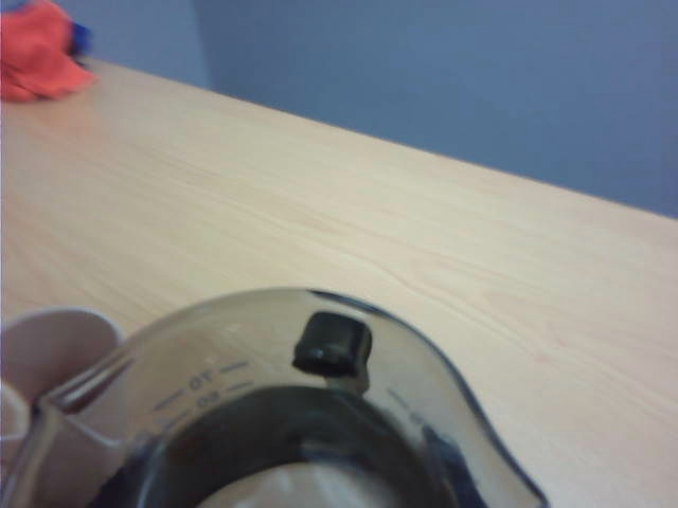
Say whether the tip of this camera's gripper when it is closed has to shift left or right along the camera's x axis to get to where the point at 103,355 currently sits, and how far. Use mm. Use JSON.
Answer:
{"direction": "left", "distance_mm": 117}

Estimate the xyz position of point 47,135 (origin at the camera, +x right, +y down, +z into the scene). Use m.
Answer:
(-0.382, -0.149, 0.620)

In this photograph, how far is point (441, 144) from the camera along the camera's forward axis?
170.9 cm

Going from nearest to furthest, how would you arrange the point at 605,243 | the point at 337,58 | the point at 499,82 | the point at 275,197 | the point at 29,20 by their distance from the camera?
the point at 605,243 → the point at 275,197 → the point at 29,20 → the point at 499,82 → the point at 337,58

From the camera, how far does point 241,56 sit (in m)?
2.276

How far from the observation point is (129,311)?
0.372m

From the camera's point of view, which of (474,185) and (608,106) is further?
(608,106)

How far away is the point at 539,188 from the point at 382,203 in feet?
0.535

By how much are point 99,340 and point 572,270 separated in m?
0.349

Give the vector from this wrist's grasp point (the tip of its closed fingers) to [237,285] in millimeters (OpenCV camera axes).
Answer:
(-79, -10, 297)

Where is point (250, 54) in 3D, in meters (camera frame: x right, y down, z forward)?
(-0.434, -0.910, 2.221)

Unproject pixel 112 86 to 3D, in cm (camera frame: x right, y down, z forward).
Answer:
(-36.2, -26.0, 75.5)

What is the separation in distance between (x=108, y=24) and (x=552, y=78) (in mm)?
1772

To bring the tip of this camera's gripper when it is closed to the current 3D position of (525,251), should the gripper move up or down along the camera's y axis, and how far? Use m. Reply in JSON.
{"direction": "up", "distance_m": 0.038}

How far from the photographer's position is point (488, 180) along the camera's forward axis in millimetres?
510

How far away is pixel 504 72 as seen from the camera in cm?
140.3

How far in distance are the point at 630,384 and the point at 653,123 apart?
3.618 ft

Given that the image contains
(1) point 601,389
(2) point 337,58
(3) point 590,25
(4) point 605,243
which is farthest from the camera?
(2) point 337,58

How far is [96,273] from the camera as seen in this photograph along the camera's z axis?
0.407 metres

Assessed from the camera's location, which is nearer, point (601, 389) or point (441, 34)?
point (601, 389)

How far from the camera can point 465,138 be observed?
161.5cm

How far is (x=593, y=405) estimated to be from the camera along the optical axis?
0.301m

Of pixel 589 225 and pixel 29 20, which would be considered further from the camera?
pixel 29 20

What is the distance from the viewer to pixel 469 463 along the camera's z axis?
10.86 inches

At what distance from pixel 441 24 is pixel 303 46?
26.80 inches

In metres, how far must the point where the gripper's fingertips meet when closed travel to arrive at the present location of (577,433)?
0.252

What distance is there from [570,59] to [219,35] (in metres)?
1.668
